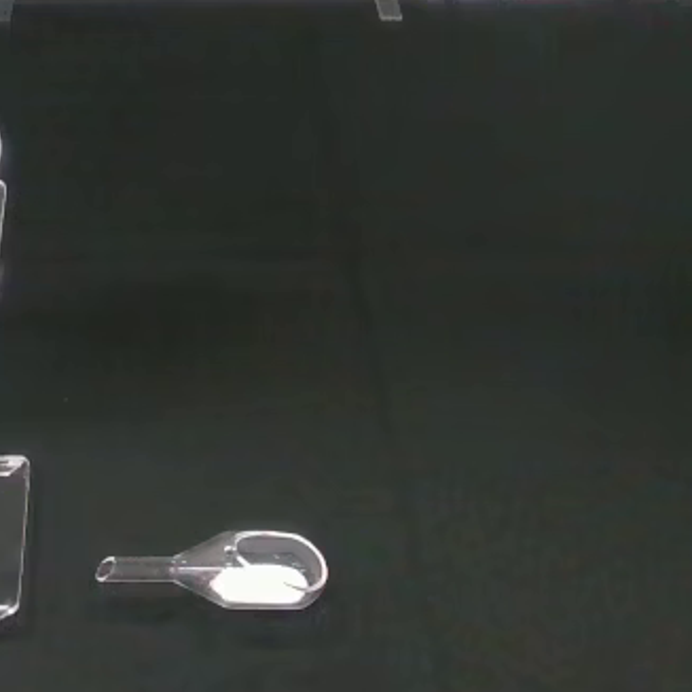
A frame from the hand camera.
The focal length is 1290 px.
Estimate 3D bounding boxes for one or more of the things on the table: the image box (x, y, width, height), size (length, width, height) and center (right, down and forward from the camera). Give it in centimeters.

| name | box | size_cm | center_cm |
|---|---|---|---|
| clear glass scoop | [95, 531, 233, 78] | [10.3, 2.8, 1.9] | [-6.3, 10.5, 60.1] |

